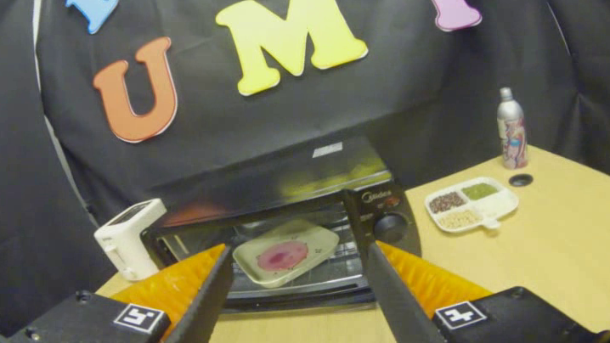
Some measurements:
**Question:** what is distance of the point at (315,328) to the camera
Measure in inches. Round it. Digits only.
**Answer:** 12

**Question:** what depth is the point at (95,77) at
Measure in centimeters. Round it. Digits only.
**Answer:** 65

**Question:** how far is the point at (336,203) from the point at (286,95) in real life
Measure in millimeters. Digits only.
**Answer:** 458

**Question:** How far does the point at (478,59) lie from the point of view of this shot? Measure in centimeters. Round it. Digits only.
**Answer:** 58

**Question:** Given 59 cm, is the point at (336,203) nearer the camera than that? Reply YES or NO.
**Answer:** YES

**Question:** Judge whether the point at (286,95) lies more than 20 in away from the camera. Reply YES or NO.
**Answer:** YES

